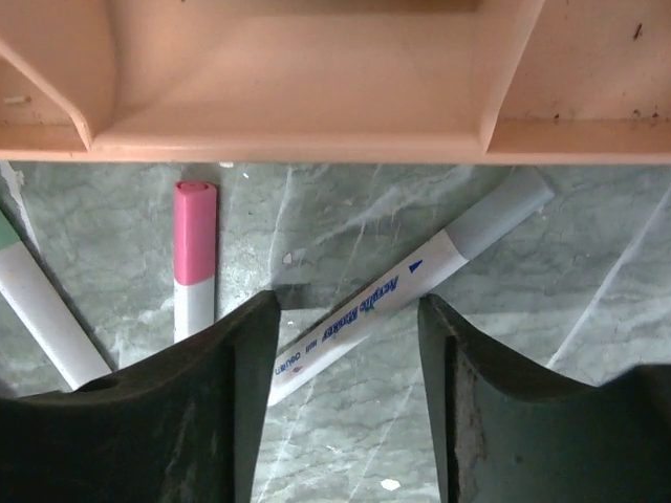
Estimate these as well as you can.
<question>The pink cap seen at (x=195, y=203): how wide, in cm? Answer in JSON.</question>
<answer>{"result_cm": 1.2}</answer>
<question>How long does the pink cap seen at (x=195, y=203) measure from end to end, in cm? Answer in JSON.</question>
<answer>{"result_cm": 3.2}</answer>
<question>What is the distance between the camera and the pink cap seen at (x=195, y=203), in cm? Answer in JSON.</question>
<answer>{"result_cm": 13.3}</answer>
